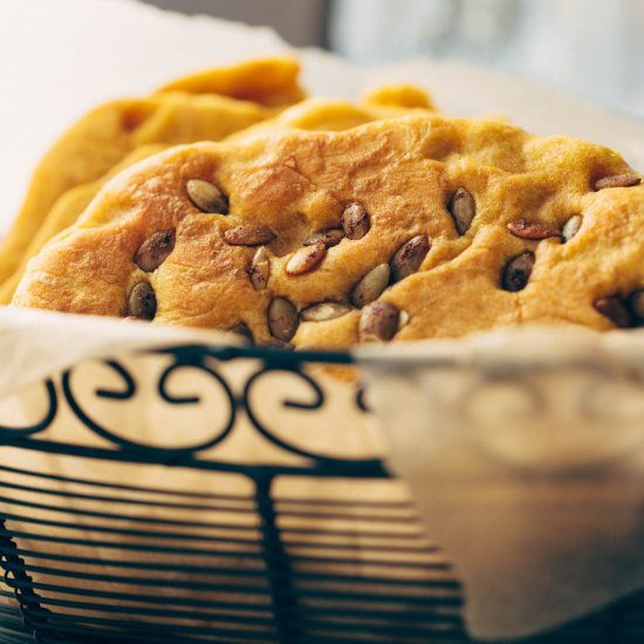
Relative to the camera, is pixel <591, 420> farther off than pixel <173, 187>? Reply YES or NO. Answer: NO
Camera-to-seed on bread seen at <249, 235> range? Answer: approx. 32.0 cm
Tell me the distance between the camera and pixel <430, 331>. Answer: approx. 29.6 cm
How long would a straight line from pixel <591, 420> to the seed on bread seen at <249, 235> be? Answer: approx. 10.2 cm
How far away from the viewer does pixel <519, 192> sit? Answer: approx. 31.6 cm
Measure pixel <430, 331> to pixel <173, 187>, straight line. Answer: approx. 7.5 cm
